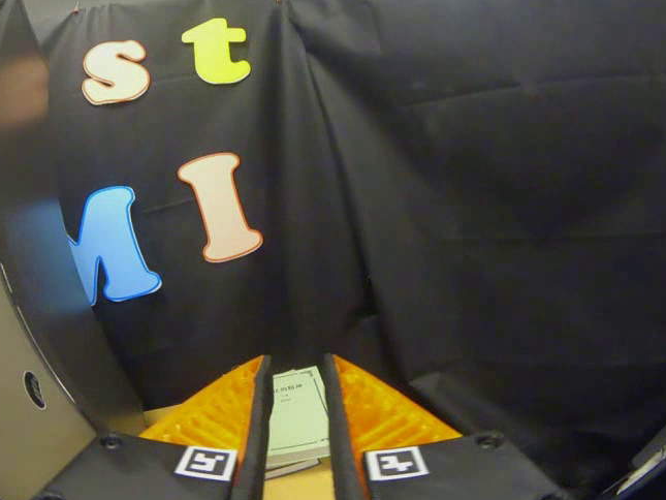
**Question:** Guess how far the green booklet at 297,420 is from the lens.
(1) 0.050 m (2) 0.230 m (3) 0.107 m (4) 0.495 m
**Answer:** 4

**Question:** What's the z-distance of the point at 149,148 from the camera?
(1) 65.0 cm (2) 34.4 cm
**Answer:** 1

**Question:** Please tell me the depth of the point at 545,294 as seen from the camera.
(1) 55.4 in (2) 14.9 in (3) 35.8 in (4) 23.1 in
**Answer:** 4

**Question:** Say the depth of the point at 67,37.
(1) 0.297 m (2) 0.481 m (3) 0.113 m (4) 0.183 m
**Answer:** 2

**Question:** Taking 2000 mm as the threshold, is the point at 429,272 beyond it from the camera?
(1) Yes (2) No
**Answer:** 2

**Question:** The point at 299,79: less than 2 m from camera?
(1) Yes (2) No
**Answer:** 1

